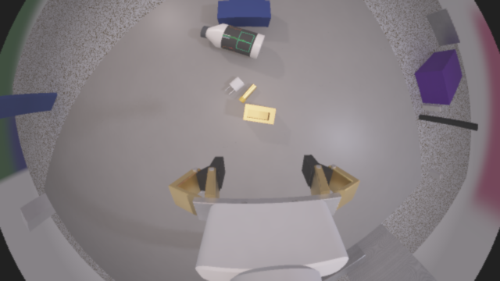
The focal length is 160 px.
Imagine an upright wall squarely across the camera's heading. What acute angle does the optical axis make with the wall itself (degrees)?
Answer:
12 deg
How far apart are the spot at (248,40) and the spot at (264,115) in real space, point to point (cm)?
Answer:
17.2cm
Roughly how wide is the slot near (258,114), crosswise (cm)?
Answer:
1.8cm
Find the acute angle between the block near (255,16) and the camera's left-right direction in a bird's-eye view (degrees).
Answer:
1 deg
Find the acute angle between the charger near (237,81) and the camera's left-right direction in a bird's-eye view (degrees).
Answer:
41 deg
